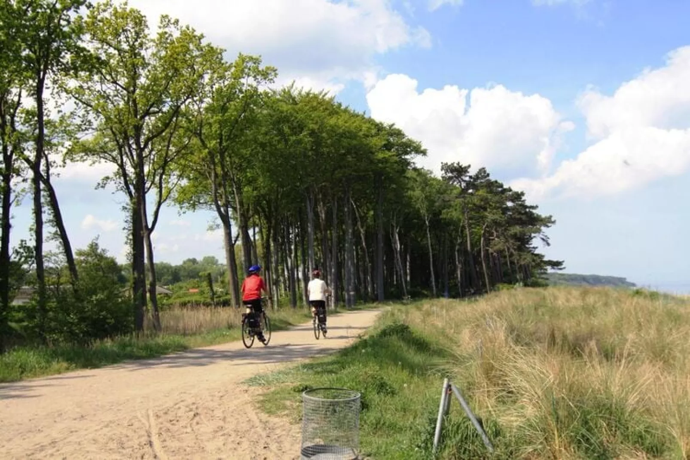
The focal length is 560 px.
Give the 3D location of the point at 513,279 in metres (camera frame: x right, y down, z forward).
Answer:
(23.78, 6.99, 79.44)

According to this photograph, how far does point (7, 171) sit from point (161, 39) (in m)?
8.04

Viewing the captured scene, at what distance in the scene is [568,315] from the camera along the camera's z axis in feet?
57.4

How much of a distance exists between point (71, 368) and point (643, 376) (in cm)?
1021

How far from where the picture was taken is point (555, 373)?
240 inches

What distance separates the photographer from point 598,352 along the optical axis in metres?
9.84

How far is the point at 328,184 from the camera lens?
3891cm

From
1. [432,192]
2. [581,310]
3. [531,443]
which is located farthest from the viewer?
[432,192]

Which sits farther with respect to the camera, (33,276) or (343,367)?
(33,276)

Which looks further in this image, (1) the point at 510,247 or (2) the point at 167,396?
(1) the point at 510,247

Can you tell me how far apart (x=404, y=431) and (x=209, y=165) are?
87.7 feet

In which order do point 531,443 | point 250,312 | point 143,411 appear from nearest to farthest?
point 531,443 < point 143,411 < point 250,312

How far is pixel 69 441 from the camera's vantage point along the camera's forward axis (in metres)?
6.10

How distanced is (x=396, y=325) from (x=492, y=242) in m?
54.6

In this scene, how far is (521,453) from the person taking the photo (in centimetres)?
517

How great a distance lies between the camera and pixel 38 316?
14.2 m

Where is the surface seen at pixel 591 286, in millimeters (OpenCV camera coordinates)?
(13125, 3016, 29875)

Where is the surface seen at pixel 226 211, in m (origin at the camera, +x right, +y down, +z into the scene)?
(-6.64, -1.06, 31.52)

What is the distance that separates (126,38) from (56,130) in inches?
191

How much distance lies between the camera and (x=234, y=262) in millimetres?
29891

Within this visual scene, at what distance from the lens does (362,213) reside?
176 feet

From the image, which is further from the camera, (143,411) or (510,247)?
(510,247)

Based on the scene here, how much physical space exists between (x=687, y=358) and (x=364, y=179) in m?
34.6
